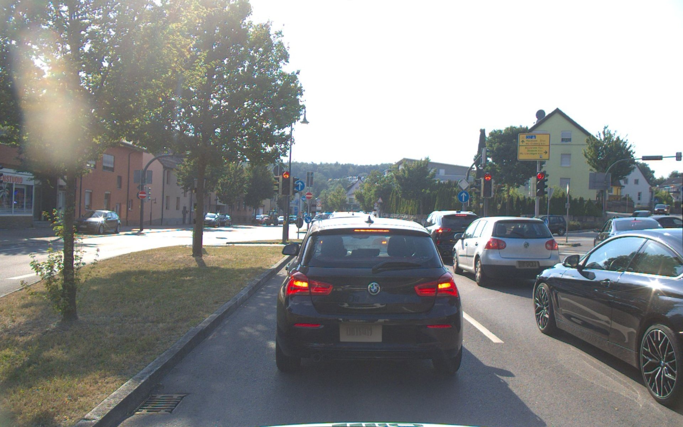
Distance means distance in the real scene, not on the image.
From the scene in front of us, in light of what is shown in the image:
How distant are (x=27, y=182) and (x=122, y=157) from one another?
14979 mm

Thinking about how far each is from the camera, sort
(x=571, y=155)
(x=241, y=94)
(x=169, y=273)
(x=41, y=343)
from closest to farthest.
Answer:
(x=41, y=343) → (x=169, y=273) → (x=241, y=94) → (x=571, y=155)

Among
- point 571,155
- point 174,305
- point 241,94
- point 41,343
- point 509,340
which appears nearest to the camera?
point 41,343

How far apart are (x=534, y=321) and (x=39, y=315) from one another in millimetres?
6729

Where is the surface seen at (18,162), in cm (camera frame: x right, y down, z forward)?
(-1973, -273, 3446)

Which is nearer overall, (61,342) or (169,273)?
(61,342)

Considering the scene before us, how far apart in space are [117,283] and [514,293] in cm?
768

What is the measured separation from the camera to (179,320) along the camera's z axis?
7.32m

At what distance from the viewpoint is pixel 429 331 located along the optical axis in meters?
4.83

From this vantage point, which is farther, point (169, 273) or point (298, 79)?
point (298, 79)

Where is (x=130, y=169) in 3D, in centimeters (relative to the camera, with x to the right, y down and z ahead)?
(-1994, -353, 5281)

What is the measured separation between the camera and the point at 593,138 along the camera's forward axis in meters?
59.1

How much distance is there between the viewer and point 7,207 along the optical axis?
3676cm

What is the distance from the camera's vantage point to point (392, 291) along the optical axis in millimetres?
4879

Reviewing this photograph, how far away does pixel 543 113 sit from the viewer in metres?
75.2

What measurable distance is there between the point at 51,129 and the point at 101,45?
134cm

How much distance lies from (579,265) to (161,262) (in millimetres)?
12061

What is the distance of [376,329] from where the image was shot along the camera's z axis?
4.77 meters

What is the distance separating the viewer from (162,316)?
296 inches

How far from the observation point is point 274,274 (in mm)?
13963

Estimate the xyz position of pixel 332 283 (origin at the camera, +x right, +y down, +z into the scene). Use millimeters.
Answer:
(-123, 593, 4879)

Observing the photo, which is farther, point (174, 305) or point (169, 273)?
point (169, 273)

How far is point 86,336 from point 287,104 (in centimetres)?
1139
